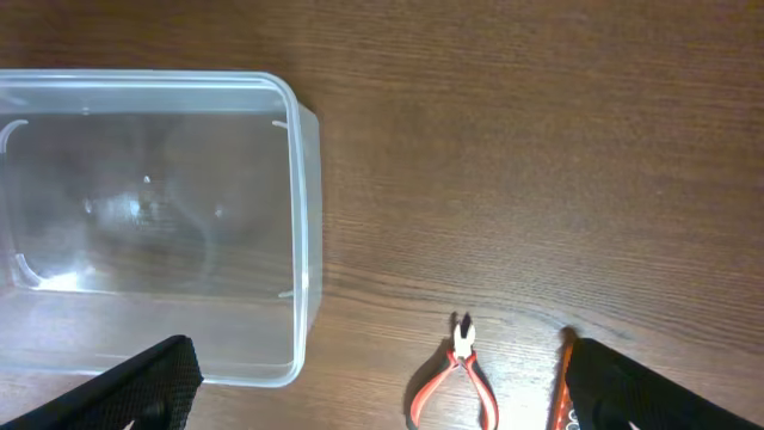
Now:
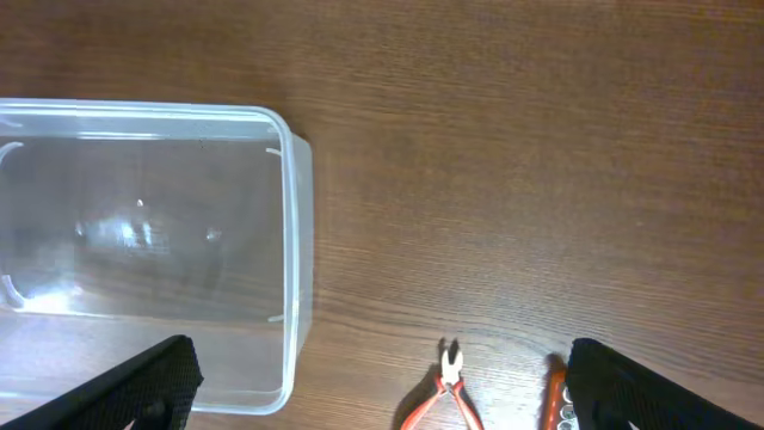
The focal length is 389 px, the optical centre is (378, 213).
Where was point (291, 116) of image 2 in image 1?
[298, 86]
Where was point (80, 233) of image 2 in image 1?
[89, 212]
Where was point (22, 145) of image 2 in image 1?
[26, 122]
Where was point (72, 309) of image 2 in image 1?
[85, 287]
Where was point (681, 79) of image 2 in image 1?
[709, 38]
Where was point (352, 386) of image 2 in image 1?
[364, 360]
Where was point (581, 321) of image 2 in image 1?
[597, 294]
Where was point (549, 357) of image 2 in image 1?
[563, 331]
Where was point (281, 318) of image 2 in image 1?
[290, 294]
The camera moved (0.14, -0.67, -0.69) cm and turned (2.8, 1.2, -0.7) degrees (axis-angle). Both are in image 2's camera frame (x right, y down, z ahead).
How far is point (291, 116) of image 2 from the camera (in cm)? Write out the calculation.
In image 1: (298, 86)
Lens distortion: small
With the camera's turn undone = (298, 86) rotated by (-2.8, -1.2, 0.7) degrees = (292, 105)
Disparity in y = 105 − 116 = -11 px
Pixels from centre = 105 − 213 = -108 px
Depth = (focal length × move down − pixels from centre × move ahead) / disparity = (389 × (-0.67) − (-108) × (-0.69)) / (-11) = (-260.63 − 74.52) / (-11) = -335.15 / (-11) = 30.5 cm
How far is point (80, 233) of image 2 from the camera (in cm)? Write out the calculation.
In image 1: (89, 212)
Lens distortion: small
With the camera's turn undone = (89, 212) rotated by (-2.8, -1.2, 0.7) degrees = (76, 228)
Disparity in y = 228 − 233 = -5 px, too small to triangulate
Estimated depth ≈ 33.7 cm
